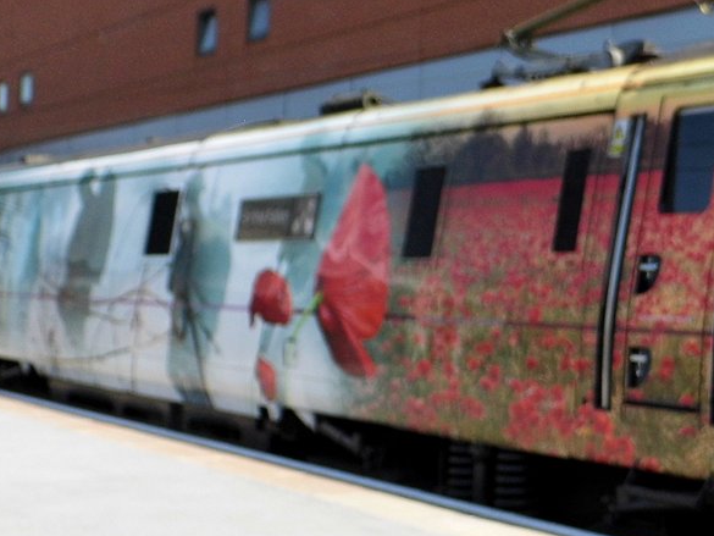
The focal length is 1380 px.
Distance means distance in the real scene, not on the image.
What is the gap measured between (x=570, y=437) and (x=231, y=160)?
565cm

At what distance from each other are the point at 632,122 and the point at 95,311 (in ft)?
27.6

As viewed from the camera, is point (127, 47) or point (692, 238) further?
point (127, 47)

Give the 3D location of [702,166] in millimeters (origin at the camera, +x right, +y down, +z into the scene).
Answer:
(1859, -555, 7358)

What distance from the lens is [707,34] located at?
17184 mm

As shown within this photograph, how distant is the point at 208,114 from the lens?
29.6 meters

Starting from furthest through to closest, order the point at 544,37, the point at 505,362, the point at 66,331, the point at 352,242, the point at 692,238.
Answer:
the point at 544,37 > the point at 66,331 > the point at 352,242 > the point at 505,362 > the point at 692,238

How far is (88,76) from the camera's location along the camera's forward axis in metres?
35.8

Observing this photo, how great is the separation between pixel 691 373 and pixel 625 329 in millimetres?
590

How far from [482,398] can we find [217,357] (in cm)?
409

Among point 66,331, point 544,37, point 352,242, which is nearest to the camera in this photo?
point 352,242

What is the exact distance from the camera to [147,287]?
1385 centimetres

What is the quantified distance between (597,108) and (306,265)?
3544mm

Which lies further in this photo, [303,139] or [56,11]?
[56,11]

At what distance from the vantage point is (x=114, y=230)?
14907 mm

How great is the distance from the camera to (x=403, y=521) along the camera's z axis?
7716 mm

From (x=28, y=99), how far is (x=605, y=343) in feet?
112

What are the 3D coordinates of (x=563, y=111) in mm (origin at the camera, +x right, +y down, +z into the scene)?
(1283, -975, 8611)

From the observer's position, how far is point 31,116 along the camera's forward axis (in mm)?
39812

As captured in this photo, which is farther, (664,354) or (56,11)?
(56,11)

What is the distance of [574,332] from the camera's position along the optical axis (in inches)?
316

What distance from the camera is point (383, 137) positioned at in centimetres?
1053

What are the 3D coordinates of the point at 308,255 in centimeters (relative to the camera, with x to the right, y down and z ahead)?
(-38, -9, 1118)
